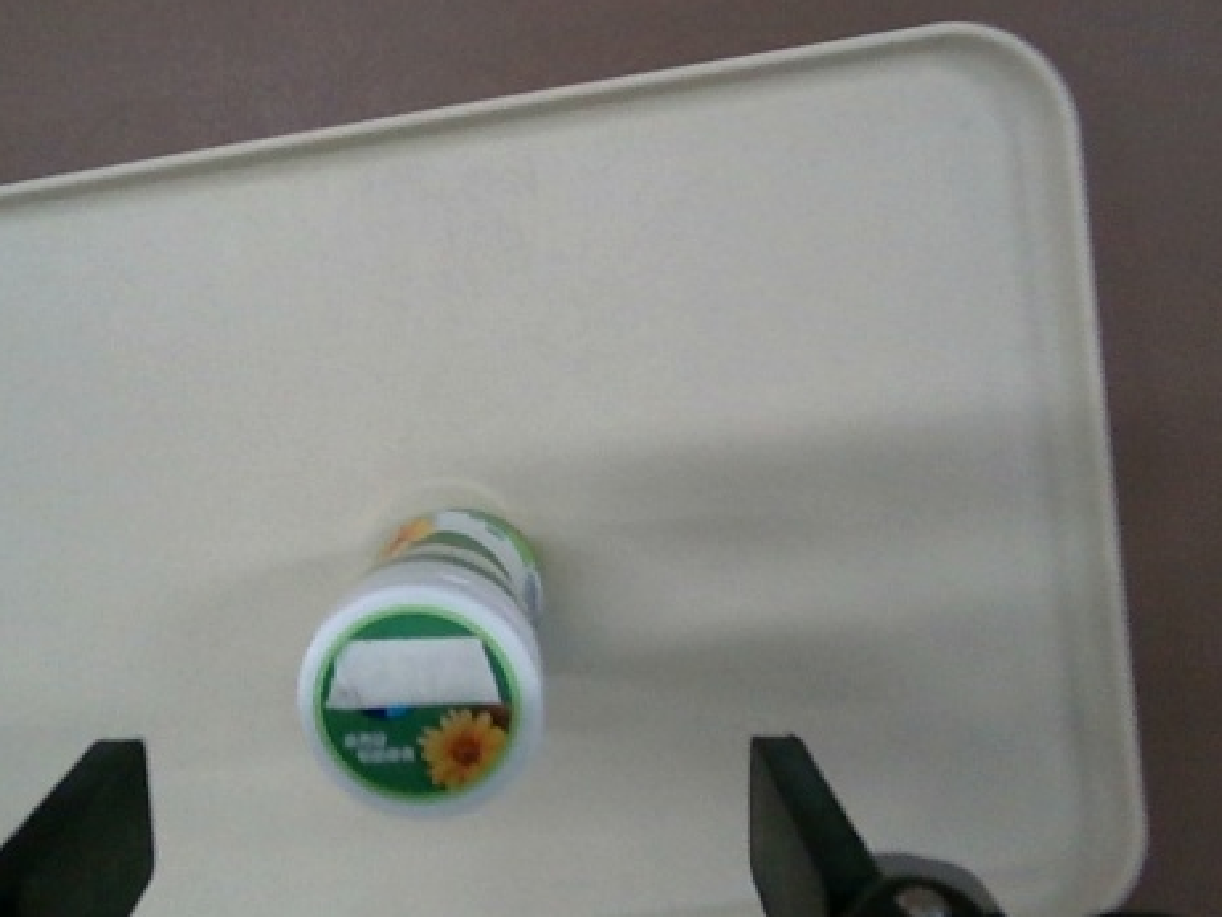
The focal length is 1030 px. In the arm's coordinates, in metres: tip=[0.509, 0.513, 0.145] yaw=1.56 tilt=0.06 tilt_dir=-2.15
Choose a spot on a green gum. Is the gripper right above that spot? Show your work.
Green gum: at (428, 685)
Spot straight below the gripper: (493, 606)
Offset right in the image ≈ -0.014 m
Offset up in the image ≈ -0.017 m
Image right, in the arm's axes = (cos(yaw), sin(yaw)) = (cos(1.56), sin(1.56)) = (0.011, 1.000)
Image up, in the arm's axes = (-sin(yaw), cos(yaw)) = (-1.000, 0.011)
Move = offset right * image right + offset up * image up = -0.014 * (0.011, 1.000) + (-0.017) * (-1.000, 0.011) = (0.017, -0.014) m
New position = tip + move = (0.509, 0.513) + (0.017, -0.014) = (0.526, 0.499) m
Distance to move = sqrt(0.017^2 + (-0.014)^2) = 0.022 m
Lined up (within 0.02 m)? 0.022 >= 0.02, so no
